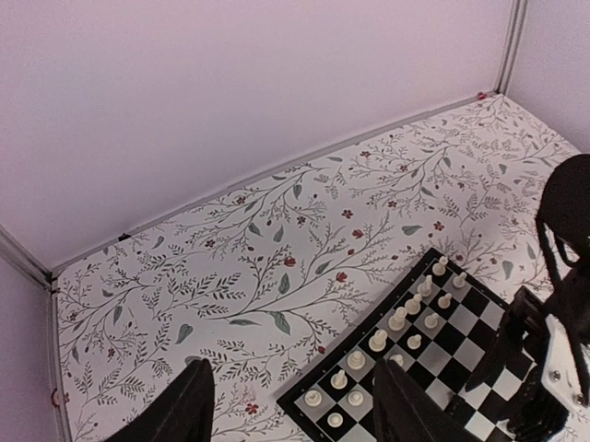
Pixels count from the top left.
### From this vantage point, how far off is pixel (192,50)?
Its depth is about 0.367 metres.

### nearer the camera? pixel (361,244) or pixel (276,383)
Pixel (276,383) is nearer.

### When you look at this photo, can you tell me which of the two, pixel (205,425) or pixel (517,336), is positioned farther away from the camera that took it?
Pixel (517,336) lies farther out.

### Give the depth of pixel (517,307) relative to the camera.
Maybe 0.192 metres.

### In this picture, how far from the camera is pixel (463,341)?
Somewhere near 0.313 metres.

